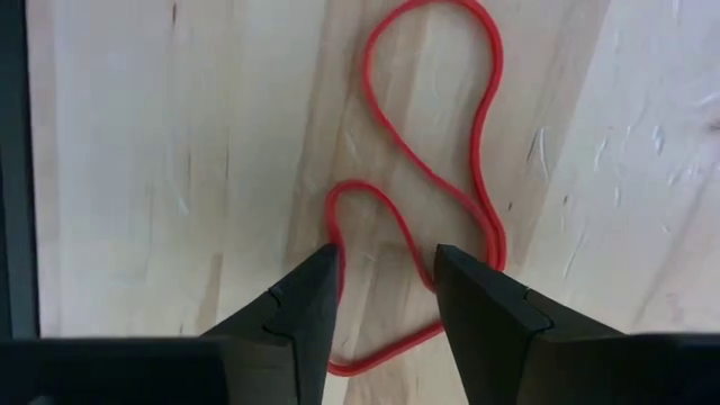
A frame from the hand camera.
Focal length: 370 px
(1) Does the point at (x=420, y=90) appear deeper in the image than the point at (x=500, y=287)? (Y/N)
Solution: Y
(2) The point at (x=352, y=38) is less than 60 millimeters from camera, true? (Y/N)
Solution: N
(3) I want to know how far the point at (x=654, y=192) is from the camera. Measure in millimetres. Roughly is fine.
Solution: Roughly 103 millimeters
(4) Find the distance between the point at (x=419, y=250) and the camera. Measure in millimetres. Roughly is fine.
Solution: Roughly 112 millimeters
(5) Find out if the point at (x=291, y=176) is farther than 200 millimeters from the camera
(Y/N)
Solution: N
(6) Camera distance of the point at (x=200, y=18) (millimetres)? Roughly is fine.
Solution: Roughly 93 millimeters
